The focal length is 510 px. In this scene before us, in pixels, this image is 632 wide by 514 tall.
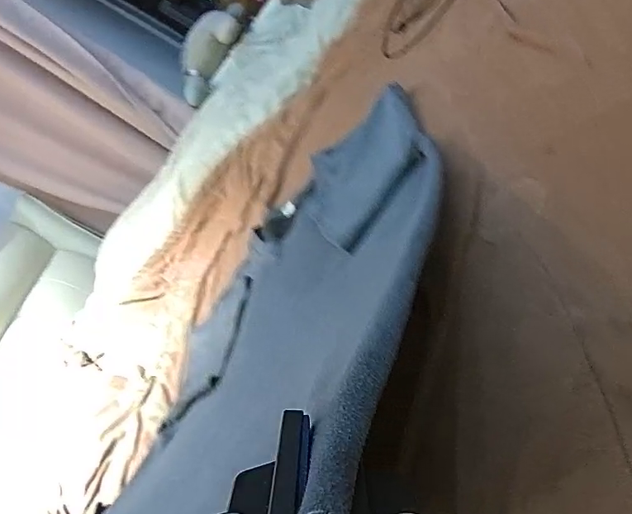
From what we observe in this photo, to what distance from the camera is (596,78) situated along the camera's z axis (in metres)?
0.361

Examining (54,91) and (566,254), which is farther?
(54,91)

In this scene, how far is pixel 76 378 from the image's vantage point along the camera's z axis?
123.2cm

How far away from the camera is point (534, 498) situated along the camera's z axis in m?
0.239

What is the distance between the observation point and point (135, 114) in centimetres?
176.2

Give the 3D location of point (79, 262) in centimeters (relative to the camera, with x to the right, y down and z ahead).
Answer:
(-90.7, 0.8, 187.8)

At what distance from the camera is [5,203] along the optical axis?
6.255 ft

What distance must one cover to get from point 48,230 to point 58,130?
1.309ft

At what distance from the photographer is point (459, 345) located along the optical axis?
0.344m

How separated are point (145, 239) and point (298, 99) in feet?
2.024

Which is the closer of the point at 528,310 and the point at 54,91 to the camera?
the point at 528,310

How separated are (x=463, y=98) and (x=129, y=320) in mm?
1064

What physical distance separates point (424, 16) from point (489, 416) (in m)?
0.712

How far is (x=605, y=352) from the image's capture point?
250 mm

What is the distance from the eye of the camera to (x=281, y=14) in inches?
66.31

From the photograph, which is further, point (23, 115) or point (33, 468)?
point (23, 115)

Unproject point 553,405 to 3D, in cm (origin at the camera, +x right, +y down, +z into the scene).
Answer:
(13.2, 8.0, 26.0)

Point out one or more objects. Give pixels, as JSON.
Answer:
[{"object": "grey garment", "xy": [323, 302]}]
